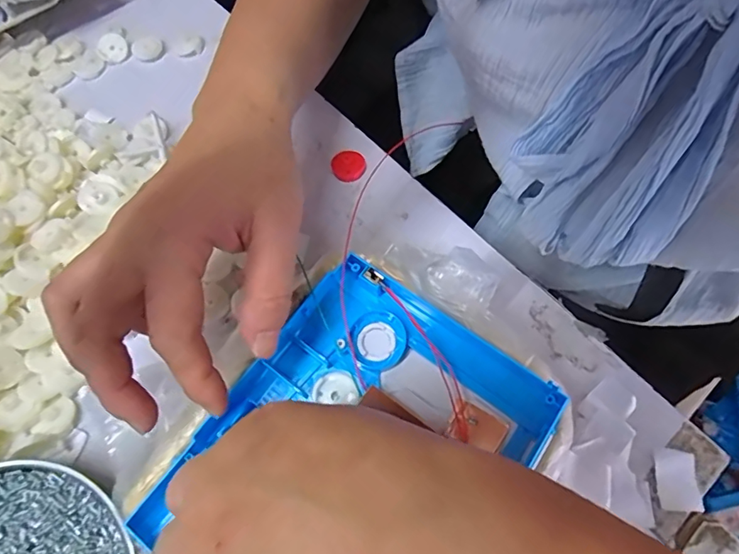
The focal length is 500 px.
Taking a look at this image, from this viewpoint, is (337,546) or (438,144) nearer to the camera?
(337,546)

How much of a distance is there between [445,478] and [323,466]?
38mm

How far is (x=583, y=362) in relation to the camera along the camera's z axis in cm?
28.9

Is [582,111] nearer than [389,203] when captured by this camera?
Yes

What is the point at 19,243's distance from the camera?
31.3cm

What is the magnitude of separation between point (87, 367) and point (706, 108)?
9.82 inches

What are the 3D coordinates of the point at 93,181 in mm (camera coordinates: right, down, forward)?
(-183, -65, 333)

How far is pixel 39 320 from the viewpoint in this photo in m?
0.303

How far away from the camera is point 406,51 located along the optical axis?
0.410 metres

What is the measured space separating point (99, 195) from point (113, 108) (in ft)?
0.281

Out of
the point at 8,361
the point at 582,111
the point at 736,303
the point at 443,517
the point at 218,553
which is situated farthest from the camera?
the point at 736,303

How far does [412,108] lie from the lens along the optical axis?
43.0 cm

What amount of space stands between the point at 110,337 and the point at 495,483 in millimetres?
162

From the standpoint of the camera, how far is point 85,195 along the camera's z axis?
0.328m

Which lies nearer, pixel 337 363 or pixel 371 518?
pixel 371 518

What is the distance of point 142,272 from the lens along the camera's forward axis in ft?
0.664

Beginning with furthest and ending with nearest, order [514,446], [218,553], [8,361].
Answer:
1. [8,361]
2. [514,446]
3. [218,553]

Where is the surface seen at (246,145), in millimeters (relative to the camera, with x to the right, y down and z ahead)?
(-54, -59, 220)

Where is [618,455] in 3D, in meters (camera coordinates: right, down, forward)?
(0.131, 0.092, 0.268)

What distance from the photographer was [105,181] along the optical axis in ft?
1.098

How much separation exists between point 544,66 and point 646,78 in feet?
0.176

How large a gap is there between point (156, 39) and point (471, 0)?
0.275m

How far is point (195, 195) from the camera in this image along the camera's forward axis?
0.202 metres
